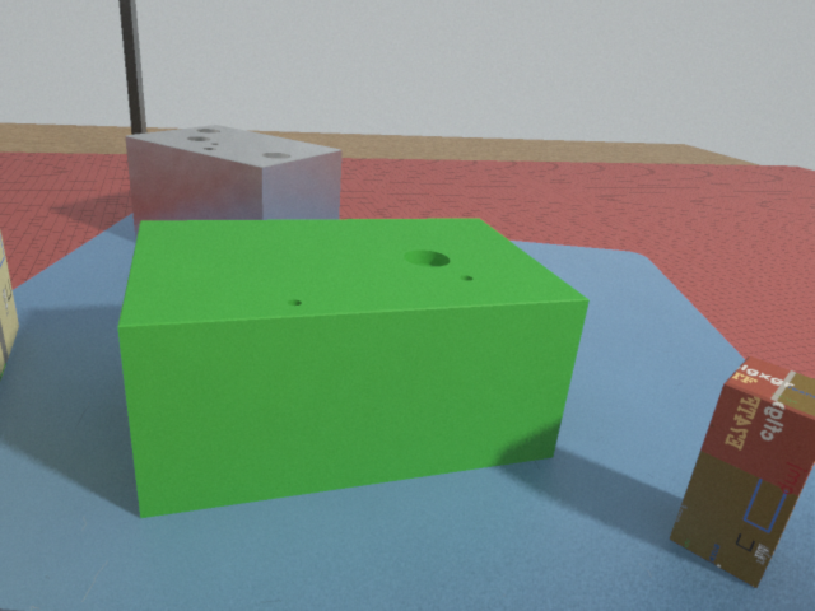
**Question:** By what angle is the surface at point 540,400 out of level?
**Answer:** 90°

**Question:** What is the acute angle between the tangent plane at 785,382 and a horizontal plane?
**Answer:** 0°

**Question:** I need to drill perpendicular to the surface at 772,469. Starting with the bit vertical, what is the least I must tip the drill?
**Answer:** 90°

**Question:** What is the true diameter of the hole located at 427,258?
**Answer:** 0.02 m

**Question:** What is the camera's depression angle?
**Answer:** 24°

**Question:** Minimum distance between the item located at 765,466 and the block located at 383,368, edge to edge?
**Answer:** 0.05 m

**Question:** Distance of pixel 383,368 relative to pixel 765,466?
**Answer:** 0.13 m

